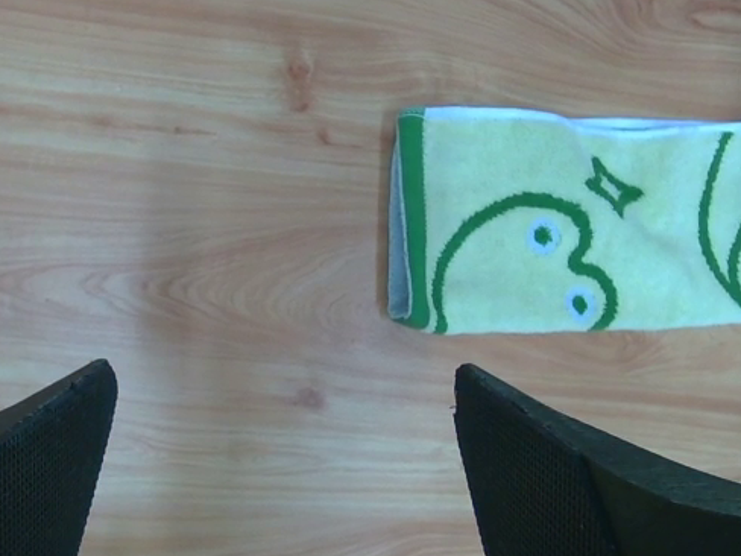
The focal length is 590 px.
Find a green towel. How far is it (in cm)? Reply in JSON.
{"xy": [536, 221], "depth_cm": 33.0}
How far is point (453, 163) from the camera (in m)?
0.316
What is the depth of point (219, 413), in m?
0.318
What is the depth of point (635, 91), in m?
0.341
